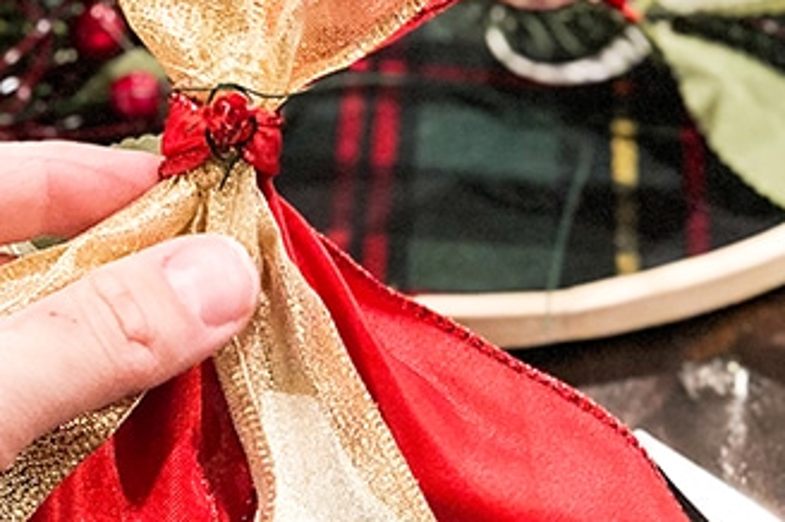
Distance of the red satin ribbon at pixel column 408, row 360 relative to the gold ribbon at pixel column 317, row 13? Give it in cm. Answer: Approx. 5.9 centimeters
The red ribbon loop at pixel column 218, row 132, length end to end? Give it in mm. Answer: Approx. 18 millimeters
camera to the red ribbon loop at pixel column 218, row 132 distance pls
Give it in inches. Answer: Approx. 16.9 inches
